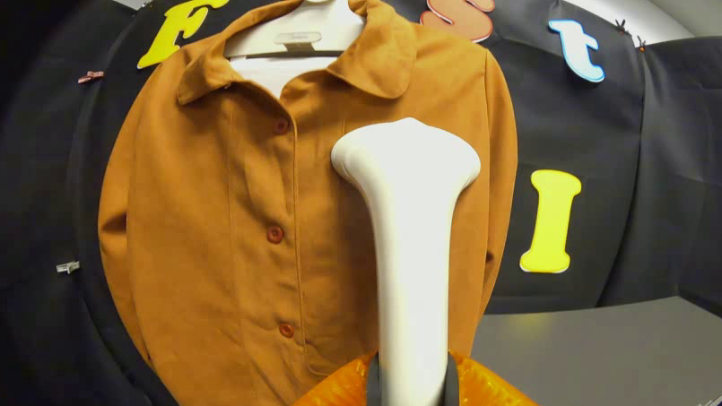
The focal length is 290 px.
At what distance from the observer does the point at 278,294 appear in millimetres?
222

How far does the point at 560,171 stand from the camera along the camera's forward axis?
619mm

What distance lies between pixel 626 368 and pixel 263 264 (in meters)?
0.38

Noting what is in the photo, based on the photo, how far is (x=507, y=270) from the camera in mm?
647

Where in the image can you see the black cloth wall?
(714,165)

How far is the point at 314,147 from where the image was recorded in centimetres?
22.4

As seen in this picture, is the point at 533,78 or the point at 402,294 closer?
the point at 402,294

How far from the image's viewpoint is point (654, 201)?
0.54 meters

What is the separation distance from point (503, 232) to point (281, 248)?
17.8cm

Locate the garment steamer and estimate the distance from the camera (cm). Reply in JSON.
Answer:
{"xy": [409, 254], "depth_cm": 12.0}

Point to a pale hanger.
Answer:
(301, 30)

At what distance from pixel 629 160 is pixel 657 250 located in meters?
0.33

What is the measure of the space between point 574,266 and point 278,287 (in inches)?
31.11

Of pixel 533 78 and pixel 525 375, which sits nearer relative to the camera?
pixel 525 375

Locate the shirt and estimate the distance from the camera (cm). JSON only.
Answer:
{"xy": [230, 237], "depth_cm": 22.8}

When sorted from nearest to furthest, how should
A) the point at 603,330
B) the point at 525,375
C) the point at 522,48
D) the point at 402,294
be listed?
the point at 402,294 → the point at 525,375 → the point at 603,330 → the point at 522,48

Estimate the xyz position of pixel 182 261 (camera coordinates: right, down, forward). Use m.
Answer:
(-0.165, 0.054, 0.227)

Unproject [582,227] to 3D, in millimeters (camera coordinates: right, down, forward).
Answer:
(595, 62, 630)

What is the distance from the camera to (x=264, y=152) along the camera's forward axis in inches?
8.81

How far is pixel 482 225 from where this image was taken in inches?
8.26

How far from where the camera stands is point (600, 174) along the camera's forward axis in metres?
0.61
